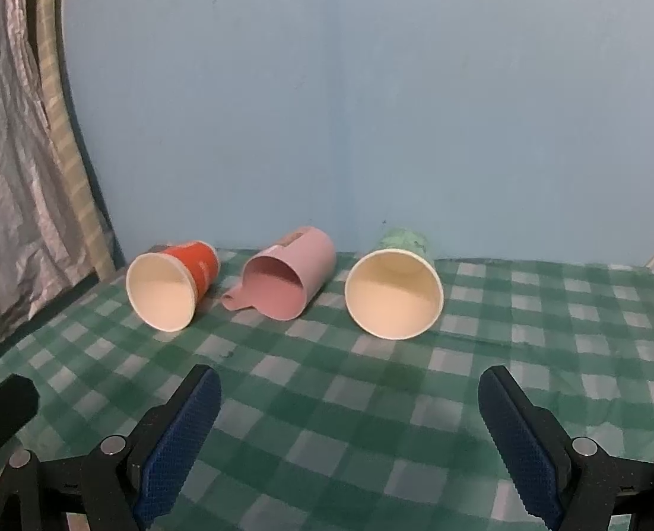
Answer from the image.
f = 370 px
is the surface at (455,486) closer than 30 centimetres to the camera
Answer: Yes.
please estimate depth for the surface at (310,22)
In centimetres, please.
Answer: Approx. 38.1 centimetres.
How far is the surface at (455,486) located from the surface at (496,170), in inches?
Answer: Approx. 13.6 inches.
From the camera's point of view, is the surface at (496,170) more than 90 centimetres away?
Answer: No.
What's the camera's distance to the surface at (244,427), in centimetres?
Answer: Approx. 24.8 centimetres.
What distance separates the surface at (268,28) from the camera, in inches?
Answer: Approx. 15.7 inches.
